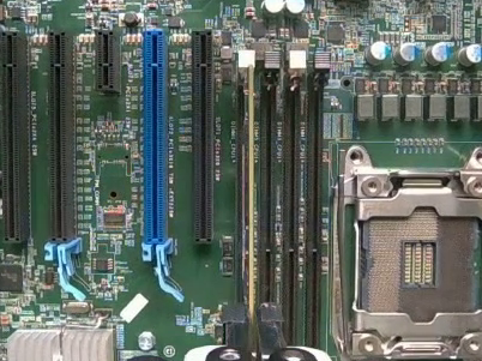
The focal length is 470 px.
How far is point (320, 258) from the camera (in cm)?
20.8
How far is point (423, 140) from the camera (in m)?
0.209
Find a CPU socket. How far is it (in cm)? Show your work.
Position in the image: (419, 234)
Opposite edges: (419, 358), (420, 170)
Span in pixels = sqrt((420 - 419)**2 + (358 - 170)**2) = 188 px
Actual span ~ 8.4 cm
Depth = focal length * actual span / span in pixels = 470 * 8.4 / 188 = 21.0 cm
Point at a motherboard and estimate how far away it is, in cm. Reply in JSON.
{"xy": [227, 122], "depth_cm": 20.9}
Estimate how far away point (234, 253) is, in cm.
21.0
